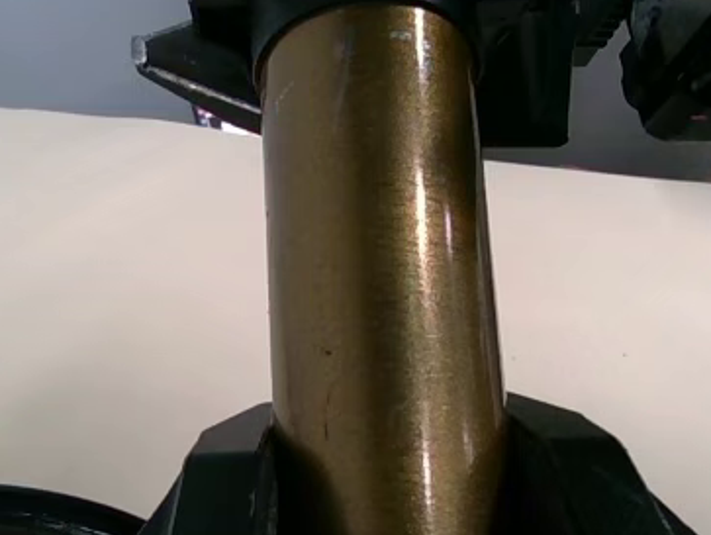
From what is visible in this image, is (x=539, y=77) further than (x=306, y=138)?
Yes

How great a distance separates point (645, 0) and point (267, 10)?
0.196 ft

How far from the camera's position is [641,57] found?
4.60 inches

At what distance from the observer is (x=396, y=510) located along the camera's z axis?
7.1 centimetres

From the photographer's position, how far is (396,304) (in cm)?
7.9

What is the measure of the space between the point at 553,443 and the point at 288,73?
49 millimetres

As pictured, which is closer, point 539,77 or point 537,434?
point 537,434

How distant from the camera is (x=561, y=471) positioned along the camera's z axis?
0.07m

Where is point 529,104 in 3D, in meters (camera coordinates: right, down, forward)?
(0.028, -0.026, 0.131)

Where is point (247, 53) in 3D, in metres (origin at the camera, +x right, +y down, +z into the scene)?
(-0.014, -0.028, 0.105)

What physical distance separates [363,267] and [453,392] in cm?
1.6

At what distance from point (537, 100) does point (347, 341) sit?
0.07 metres

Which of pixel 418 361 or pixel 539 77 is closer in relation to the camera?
pixel 418 361

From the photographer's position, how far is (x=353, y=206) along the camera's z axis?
0.08 m

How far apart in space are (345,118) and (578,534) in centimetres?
4.8

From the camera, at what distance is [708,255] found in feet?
1.50

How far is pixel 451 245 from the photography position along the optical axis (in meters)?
0.08

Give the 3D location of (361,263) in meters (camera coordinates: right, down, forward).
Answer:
(0.001, 0.000, 0.080)

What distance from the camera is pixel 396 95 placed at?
0.09 metres

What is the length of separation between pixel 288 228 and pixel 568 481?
0.128 ft

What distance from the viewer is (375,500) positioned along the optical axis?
71 mm
